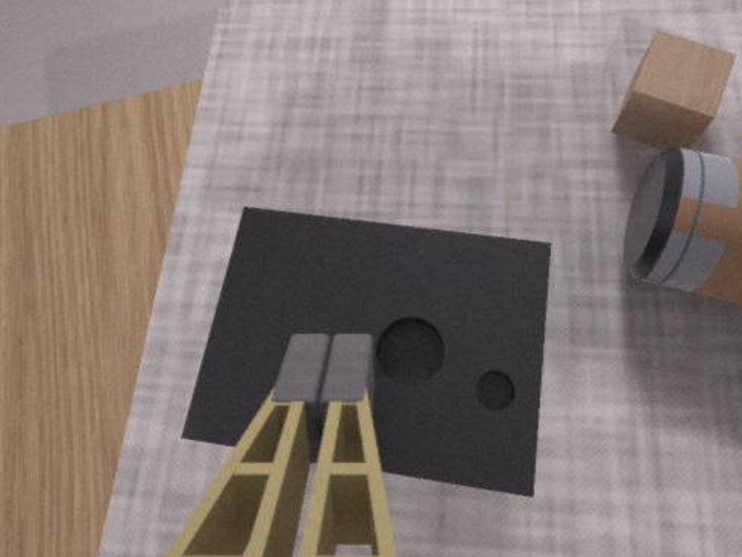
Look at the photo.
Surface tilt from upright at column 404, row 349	90°
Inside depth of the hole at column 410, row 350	10 millimetres
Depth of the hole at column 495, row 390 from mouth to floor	7 millimetres
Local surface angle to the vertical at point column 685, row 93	90°
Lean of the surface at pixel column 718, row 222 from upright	68°
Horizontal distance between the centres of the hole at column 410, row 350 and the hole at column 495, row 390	26 millimetres
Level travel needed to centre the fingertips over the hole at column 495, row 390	43 millimetres
